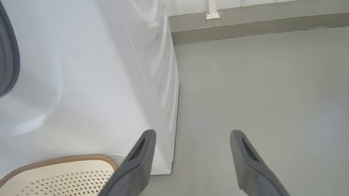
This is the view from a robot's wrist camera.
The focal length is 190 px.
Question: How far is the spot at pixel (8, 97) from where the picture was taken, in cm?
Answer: 32.1

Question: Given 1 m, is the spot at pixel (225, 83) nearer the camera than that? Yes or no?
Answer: Yes.

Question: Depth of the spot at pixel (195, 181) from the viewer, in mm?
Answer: 423

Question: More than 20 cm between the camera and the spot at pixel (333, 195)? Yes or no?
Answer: Yes.

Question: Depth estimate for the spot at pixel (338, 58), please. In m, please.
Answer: 0.644

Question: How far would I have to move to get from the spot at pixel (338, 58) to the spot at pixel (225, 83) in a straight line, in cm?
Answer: 42.1

